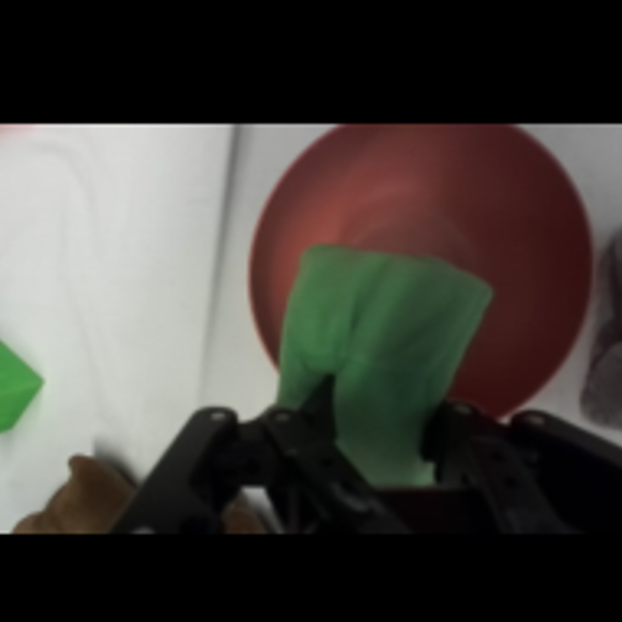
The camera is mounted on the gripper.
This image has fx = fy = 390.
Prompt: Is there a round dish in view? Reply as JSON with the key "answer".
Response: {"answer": "yes"}

Prompt: Please estimate how far the pink bowl at <509, 242> lies from the green triangle at <382, 346>.
Response: 14.7 centimetres.

Prompt: I want to know how far the green triangle at <382, 346> is from the camera.
Response: 13.1 centimetres.

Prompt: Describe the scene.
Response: A black gripper holds a piece of green cloth over a round red bowl on a white surface. A bright green object is at the left edge, a brown object is at the lower left, and a dark grey fuzzy-looking object is at the right edge.

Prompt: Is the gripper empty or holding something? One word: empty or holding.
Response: Holding

